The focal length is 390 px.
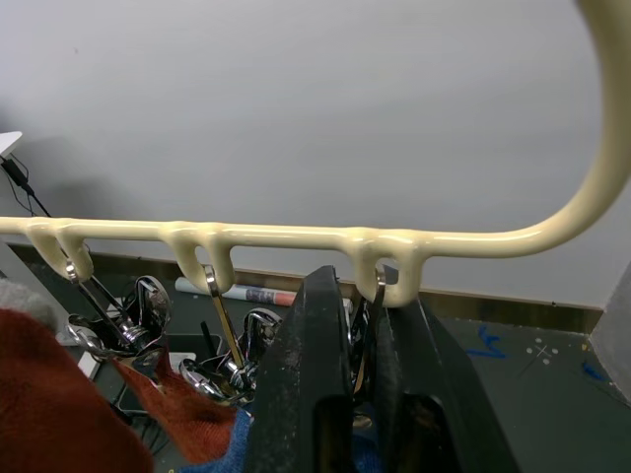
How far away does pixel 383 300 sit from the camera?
0.252 feet

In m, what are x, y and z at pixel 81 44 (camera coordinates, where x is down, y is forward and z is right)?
(-0.410, 0.821, -0.511)

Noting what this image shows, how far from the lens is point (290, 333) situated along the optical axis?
71mm

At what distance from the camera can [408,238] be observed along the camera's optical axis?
0.072 meters

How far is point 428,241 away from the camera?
71 millimetres

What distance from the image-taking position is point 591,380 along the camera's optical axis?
2.930 ft

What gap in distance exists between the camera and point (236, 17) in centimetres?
72.1

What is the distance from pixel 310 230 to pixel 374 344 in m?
0.026

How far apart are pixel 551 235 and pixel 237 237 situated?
62mm

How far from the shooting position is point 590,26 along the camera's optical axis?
6.3 cm

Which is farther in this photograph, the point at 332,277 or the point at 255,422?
the point at 332,277

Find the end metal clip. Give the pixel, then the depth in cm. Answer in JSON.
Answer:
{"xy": [377, 303], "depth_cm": 7.6}

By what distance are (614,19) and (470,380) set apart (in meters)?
0.064

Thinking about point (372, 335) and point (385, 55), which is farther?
point (385, 55)

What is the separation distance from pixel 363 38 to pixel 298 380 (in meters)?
0.745

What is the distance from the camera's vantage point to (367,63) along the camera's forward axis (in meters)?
0.719

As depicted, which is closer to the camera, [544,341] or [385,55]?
[385,55]

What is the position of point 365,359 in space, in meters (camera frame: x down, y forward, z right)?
(0.025, 0.078, 0.010)
